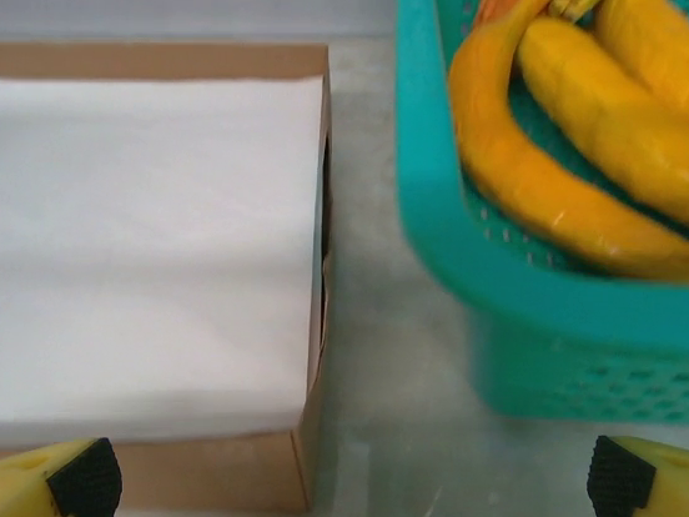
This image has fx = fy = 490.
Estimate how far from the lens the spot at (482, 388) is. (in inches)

6.7 in.

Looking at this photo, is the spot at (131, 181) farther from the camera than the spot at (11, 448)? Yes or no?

yes

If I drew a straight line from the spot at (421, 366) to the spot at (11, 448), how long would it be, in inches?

Best guess: 5.2 in.

